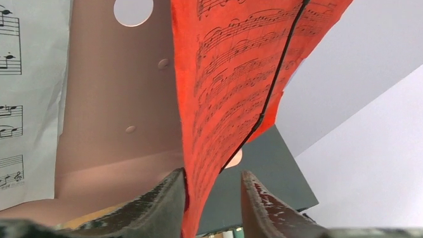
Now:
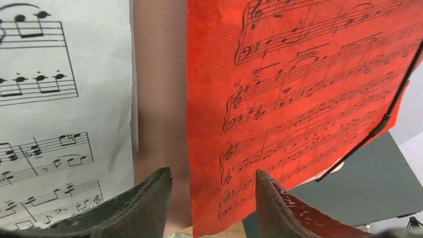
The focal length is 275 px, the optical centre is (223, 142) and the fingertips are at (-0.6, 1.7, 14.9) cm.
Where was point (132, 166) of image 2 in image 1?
[55, 144]
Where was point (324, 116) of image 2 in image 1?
[228, 121]
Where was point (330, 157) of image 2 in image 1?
[229, 151]
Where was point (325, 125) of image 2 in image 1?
[228, 127]
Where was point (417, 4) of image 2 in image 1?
[277, 40]
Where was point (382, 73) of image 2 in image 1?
[262, 86]
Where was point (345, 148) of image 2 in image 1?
[239, 143]
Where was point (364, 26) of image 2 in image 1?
[245, 54]
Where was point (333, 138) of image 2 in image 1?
[233, 136]
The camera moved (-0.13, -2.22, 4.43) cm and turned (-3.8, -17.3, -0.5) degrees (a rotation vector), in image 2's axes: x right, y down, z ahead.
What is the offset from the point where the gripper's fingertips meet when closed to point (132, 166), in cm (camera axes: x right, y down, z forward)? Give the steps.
Match in image 1: (55, 144)
Lens distortion: small
Corrected for the turn = (55, 144) rotated by (3.8, 17.3, 0.5) degrees = (154, 126)
Disparity in y = 126 - 166 = -40 px
Pixels from centre = 126 - 142 = -16 px
Depth = (focal length · move down - pixels from centre · move ahead) / disparity = (275 · (-2.22) - (-16) · 4.43) / (-40) = (-610.5 - (-70.88)) / (-40) = -539.62 / (-40) = 13.5 cm
Right of the camera = (x - centre x) · depth / focal length = (132 - 223) · 13.5 / 275 = -4.5 cm
Down from the camera = (y - centre y) · depth / focal length = (166 - 142) · 13.5 / 275 = 1.2 cm
From the fingertips = (right, down, depth) - fingertips = (-4.5, 1.2, 13.5) - (-0.6, 1.7, 14.9) = (-3.9, -0.5, -1.4) cm
Between the fingers? maybe
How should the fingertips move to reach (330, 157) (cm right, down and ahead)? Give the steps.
Match in image 1: (229, 151)
Lens distortion: small
Corrected for the turn = (229, 151) rotated by (3.8, 17.3, 0.5) degrees = (315, 133)
Disparity in y = 133 - 157 = -24 px
Pixels from centre = 133 - 142 = -9 px
Depth = (focal length · move down - pixels from centre · move ahead) / disparity = (275 · (-2.22) - (-9) · 4.43) / (-24) = (-610.5 - (-39.87)) / (-24) = -570.63 / (-24) = 23.8 cm
Right of the camera = (x - centre x) · depth / focal length = (330 - 223) · 23.8 / 275 = 9.3 cm
Down from the camera = (y - centre y) · depth / focal length = (157 - 142) · 23.8 / 275 = 1.3 cm
From the fingertips = (right, down, depth) - fingertips = (9.3, 1.3, 23.8) - (-0.6, 1.7, 14.9) = (9.9, -0.4, 8.9) cm
Between the fingers? no
